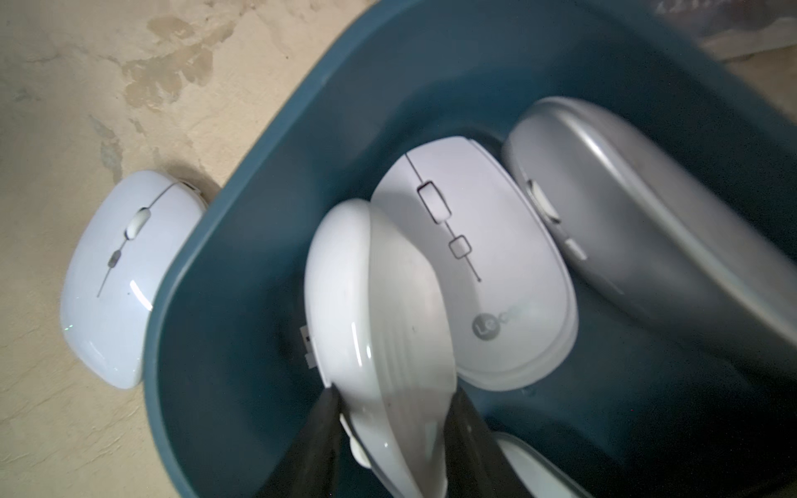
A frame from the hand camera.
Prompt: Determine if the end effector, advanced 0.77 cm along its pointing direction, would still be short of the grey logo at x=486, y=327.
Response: Yes

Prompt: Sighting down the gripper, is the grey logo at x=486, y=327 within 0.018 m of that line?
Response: No

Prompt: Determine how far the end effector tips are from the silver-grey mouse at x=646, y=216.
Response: Approx. 9.2 cm

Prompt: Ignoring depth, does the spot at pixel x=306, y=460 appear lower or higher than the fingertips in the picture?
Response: Lower

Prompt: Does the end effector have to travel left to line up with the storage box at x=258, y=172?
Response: Yes

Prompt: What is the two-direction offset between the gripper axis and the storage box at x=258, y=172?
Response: 3.9 cm to the left and 7.0 cm up

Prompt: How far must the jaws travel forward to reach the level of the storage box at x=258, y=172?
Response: Approx. 1.6 cm

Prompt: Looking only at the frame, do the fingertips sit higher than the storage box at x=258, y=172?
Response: No

